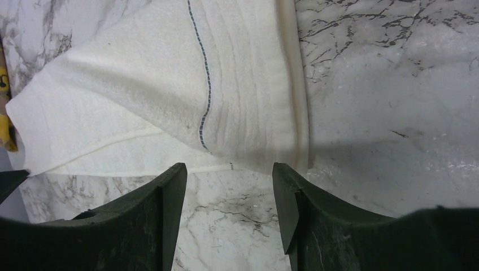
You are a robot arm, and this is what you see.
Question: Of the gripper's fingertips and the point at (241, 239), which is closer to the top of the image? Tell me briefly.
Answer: The gripper's fingertips are closer to the top edge than the point at (241, 239).

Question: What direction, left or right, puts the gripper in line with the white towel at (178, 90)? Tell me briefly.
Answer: Left!

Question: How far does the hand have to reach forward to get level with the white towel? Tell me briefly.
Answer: Close to 8.6 cm.

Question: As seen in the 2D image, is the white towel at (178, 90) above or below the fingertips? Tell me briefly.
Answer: In the 2D image, the white towel at (178, 90) is above the fingertips.

